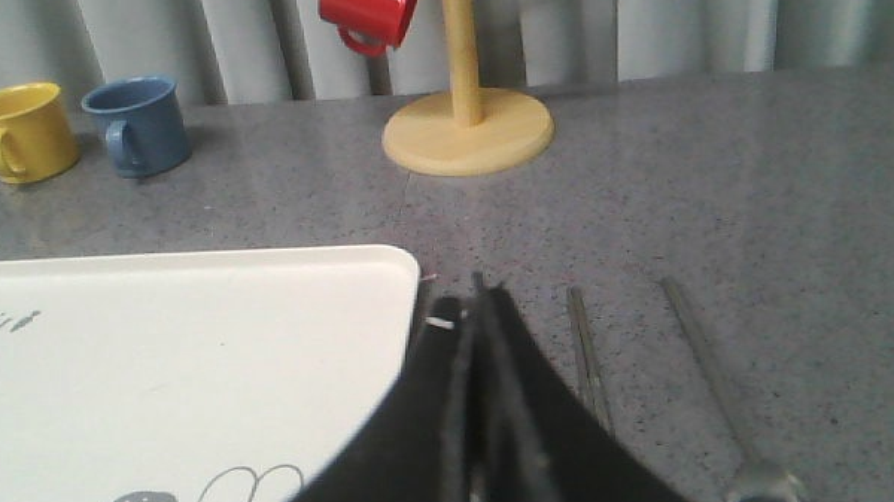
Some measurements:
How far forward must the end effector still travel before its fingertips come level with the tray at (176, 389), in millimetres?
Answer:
That'd be 231 millimetres.
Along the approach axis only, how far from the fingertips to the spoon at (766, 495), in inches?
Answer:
Looks like 5.7 inches.
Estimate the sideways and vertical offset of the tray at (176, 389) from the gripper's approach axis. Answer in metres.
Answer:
It's 0.160 metres left and 0.192 metres down.
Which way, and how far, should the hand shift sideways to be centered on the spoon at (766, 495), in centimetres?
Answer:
For the spoon at (766, 495): 12.5 centimetres right.
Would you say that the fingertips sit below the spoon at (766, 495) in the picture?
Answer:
No.
